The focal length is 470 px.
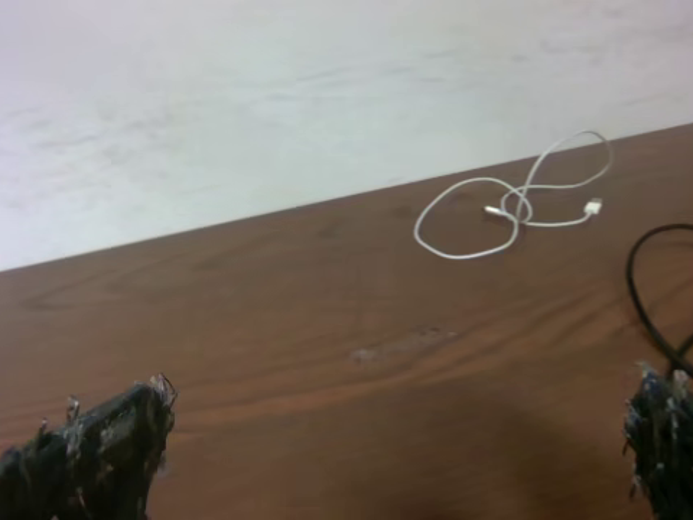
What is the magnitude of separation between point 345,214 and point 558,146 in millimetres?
306

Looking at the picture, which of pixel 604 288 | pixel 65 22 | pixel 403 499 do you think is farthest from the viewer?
pixel 65 22

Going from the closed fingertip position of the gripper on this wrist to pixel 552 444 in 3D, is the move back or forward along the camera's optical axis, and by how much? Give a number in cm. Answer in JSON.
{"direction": "forward", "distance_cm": 16.9}

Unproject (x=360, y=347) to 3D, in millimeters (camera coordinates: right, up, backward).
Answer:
(12, -69, -370)

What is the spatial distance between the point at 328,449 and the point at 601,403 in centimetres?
17.2

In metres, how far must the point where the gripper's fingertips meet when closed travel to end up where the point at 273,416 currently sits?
0.25

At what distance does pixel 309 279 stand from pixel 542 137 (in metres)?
0.37

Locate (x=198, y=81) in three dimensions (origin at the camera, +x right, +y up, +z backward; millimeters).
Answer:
(-167, 203, -545)

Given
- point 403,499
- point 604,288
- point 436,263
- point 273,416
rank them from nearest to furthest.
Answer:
point 403,499 → point 273,416 → point 604,288 → point 436,263

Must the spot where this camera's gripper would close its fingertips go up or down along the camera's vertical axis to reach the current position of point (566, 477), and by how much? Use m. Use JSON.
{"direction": "down", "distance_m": 0.084}

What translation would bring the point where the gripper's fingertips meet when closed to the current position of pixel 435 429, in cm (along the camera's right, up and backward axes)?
(4.9, -7.2, -19.6)

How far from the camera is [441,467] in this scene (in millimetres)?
268

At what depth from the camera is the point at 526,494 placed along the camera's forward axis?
24.2cm

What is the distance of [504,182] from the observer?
56.0 centimetres

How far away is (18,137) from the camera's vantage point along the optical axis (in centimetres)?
56.2

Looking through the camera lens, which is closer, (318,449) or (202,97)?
(318,449)

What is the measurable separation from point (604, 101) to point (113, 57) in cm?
59.6

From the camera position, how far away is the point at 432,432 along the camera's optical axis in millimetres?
289

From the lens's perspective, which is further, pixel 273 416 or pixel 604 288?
pixel 604 288

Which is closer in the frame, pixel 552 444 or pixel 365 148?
pixel 552 444

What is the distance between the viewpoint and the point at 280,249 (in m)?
0.54

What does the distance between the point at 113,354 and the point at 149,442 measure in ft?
1.26

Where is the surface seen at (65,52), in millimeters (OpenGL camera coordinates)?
(-299, 222, -522)

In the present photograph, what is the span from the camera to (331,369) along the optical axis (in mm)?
356

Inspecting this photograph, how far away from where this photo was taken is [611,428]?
0.26 metres

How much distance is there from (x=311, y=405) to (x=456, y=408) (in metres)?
0.10

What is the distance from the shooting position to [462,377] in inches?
12.63
